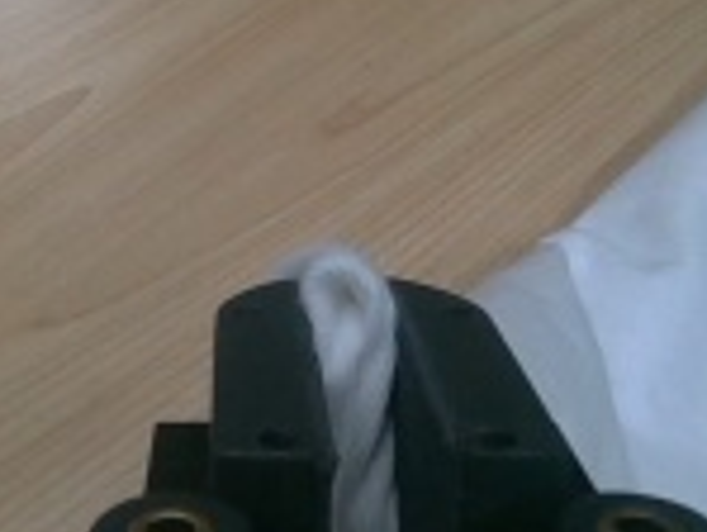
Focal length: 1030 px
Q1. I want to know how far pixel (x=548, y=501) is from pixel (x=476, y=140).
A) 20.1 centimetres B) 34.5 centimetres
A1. A)

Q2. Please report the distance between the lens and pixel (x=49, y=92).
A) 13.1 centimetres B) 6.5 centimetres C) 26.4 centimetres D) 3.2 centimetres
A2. C)

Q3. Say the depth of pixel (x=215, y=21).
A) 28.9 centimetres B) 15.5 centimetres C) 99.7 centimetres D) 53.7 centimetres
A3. A)

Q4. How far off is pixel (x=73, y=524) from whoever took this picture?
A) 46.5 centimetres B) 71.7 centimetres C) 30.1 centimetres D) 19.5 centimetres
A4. D)

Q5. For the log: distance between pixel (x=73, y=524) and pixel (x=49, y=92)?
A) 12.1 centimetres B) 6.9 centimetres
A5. A)

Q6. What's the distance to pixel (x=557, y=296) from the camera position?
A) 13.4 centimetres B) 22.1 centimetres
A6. B)

